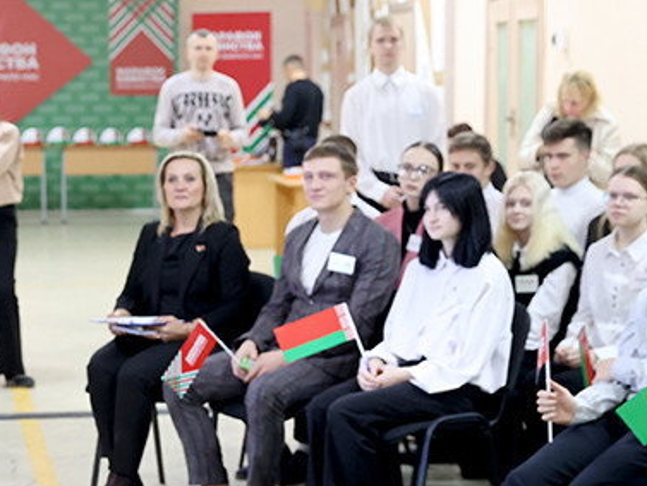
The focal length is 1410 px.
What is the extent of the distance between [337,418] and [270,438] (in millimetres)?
341

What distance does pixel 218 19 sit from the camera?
1693 cm

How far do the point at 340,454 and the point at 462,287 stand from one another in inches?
26.4

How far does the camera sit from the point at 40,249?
42.9ft

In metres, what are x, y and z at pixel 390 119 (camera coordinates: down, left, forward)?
(-0.69, -0.37, 7.95)

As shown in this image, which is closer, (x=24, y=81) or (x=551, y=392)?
(x=551, y=392)

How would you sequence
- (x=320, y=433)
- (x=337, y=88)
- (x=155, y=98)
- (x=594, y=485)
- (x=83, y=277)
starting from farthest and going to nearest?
(x=155, y=98) > (x=337, y=88) > (x=83, y=277) > (x=320, y=433) > (x=594, y=485)

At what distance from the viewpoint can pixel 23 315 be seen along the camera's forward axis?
9.34 metres

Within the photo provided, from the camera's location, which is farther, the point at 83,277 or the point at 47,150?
the point at 47,150

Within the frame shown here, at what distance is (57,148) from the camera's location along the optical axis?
54.5ft

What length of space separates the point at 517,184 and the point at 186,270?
129cm

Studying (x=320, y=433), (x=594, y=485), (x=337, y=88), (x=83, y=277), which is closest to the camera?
(x=594, y=485)

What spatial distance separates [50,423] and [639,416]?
3433mm

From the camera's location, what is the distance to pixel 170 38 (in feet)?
55.7

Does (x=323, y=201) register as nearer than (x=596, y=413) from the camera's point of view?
No

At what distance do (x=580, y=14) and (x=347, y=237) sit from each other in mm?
4370

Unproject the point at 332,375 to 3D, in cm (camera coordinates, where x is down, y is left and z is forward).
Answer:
(45, -3, 485)

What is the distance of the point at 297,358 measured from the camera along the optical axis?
4712mm

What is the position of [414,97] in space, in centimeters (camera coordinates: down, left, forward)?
(-80, -49, 785)

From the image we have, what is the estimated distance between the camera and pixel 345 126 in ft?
26.8

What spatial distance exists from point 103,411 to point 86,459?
77cm

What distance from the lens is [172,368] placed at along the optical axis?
16.0ft

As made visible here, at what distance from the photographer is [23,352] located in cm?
806
